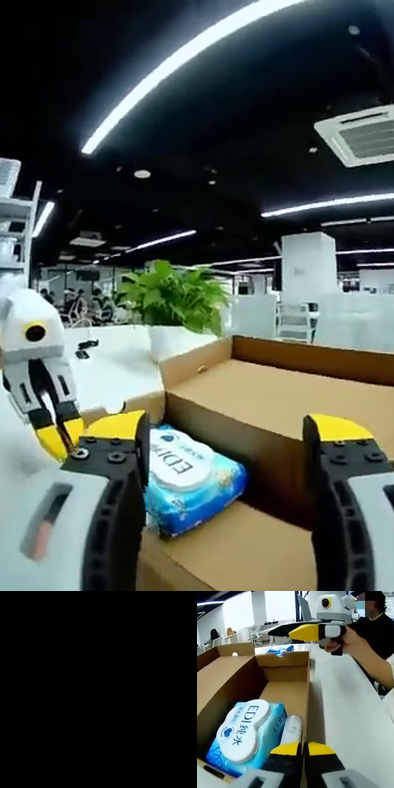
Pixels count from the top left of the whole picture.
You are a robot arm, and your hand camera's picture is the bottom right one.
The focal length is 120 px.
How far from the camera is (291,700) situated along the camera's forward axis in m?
0.27

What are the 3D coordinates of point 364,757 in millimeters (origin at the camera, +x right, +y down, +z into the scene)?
(114, 113, 142)

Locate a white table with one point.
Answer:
(352, 718)

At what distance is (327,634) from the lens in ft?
0.55

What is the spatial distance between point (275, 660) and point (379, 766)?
33.3 cm

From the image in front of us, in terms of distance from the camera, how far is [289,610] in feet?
12.54

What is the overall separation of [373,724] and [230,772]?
0.861 feet

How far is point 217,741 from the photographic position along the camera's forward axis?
0.13 m

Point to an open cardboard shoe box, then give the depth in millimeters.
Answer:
[210,696], 156 millimeters

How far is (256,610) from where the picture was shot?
3.84m

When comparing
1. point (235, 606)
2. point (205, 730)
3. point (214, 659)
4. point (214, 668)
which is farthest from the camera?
point (235, 606)

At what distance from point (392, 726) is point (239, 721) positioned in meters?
0.29

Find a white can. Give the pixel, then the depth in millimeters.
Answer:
(291, 728), 169 millimeters

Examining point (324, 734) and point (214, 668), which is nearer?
point (324, 734)

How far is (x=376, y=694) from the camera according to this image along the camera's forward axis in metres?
0.26

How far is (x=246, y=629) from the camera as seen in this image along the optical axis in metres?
4.13

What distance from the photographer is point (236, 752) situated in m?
0.11

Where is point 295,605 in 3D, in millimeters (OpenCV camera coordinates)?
(-10, -720, 795)

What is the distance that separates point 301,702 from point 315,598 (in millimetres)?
4697

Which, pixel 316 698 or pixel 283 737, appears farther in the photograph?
pixel 316 698
